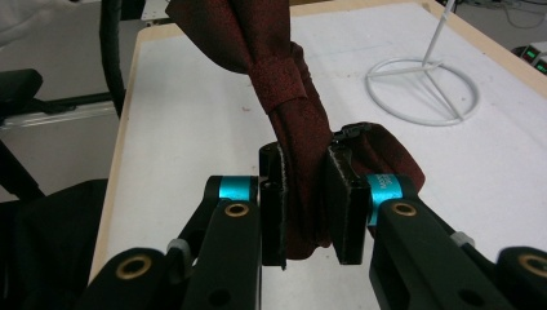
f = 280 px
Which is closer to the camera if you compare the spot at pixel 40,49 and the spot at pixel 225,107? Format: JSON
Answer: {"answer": "spot at pixel 225,107"}
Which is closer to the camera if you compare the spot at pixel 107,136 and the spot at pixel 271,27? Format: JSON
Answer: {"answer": "spot at pixel 271,27"}
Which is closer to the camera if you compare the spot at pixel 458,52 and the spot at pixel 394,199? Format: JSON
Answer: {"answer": "spot at pixel 394,199"}
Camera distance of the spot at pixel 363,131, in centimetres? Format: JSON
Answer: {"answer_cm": 13.3}
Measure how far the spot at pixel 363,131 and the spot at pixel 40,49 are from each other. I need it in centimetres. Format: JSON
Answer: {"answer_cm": 231.5}
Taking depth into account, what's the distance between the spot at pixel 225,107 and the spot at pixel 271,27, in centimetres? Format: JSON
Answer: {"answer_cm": 26.3}
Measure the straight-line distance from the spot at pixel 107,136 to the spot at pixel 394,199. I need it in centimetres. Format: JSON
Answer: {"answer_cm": 139.9}
